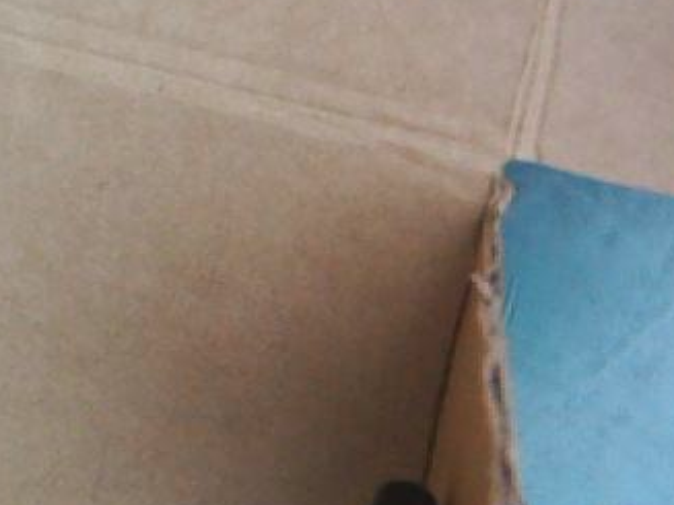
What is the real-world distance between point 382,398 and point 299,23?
6.8cm

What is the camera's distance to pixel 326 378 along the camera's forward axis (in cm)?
18.6

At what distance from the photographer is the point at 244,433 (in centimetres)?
18.8

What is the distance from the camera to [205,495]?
0.19 metres

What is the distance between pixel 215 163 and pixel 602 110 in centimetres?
6.8

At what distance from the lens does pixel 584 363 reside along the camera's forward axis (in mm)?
185

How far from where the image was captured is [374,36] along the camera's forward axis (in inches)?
6.87

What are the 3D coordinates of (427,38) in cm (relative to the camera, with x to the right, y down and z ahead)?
(1.6, -3.7, 17.4)

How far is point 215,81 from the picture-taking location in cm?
17.6

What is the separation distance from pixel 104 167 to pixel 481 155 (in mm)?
65

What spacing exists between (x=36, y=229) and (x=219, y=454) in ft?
0.17

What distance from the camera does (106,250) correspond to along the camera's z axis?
0.598ft

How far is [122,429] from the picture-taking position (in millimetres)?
189

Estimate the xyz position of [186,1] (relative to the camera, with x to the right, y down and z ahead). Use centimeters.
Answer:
(-2.5, -4.1, 17.4)

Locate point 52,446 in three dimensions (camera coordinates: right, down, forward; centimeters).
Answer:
(-5.1, 3.5, 18.9)

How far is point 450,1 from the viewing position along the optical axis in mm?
173

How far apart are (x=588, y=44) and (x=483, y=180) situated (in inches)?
1.16

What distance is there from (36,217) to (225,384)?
43 millimetres
